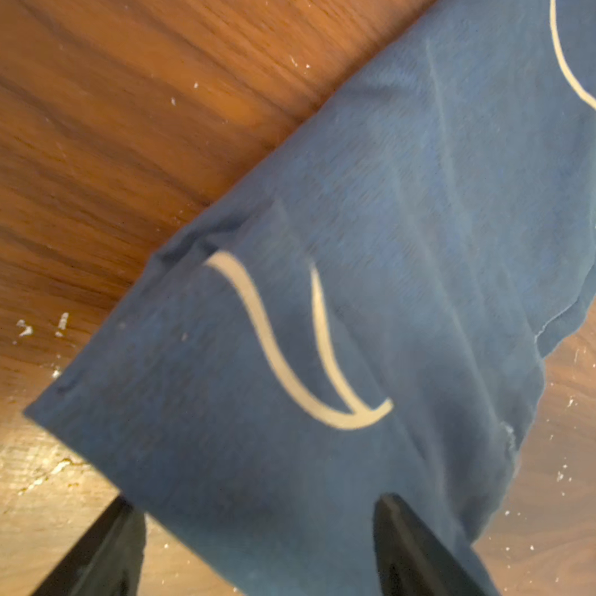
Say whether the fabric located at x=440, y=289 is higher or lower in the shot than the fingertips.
higher
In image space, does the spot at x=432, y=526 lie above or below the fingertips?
below
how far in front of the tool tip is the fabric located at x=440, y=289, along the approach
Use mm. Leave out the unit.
94
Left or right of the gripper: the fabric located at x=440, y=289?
right
